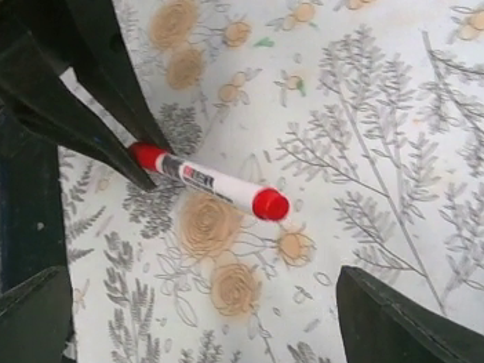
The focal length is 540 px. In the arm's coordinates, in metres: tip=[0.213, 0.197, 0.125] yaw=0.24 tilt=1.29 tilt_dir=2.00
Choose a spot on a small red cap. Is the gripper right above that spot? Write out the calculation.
Small red cap: at (270, 204)
Where the gripper would land: (347, 332)
Gap right in the image ≈ 0.011 m, ignoring height (the point only appears left of the landing spot because of the viewpoint)
Gap up in the image ≈ 0.027 m
Image right, in the arm's axes = (cos(yaw), sin(yaw)) = (cos(0.24), sin(0.24)) = (0.971, 0.238)
Image up, in the arm's axes = (-sin(yaw), cos(yaw)) = (-0.238, 0.971)
Move = gap right × image right + gap up × image up = 0.011 × (0.971, 0.238) + 0.027 × (-0.238, 0.971) = (0.004, 0.029) m
Goal = tip + move = (0.213, 0.197) + (0.004, 0.029) = (0.217, 0.226) m
Distance to move = √(0.004² + 0.029²) = 0.029 m
Lined up (within 0.02 m)? 0.029 ≥ 0.02, so no
